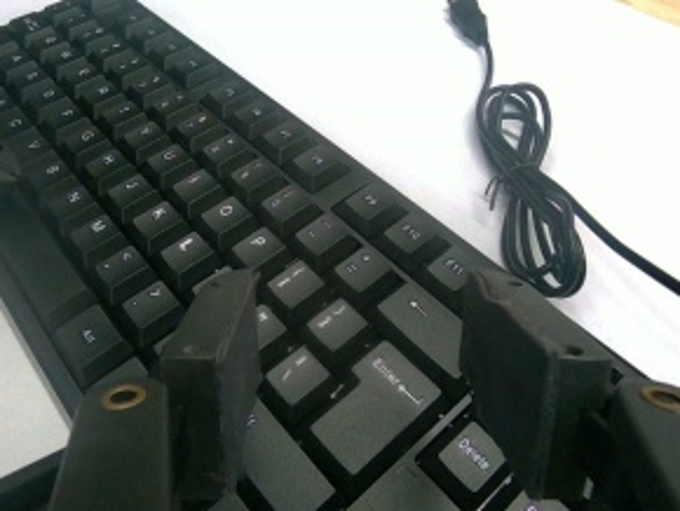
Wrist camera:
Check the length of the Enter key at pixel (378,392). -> 3.2 centimetres.
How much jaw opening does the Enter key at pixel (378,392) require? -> 1.6 centimetres.
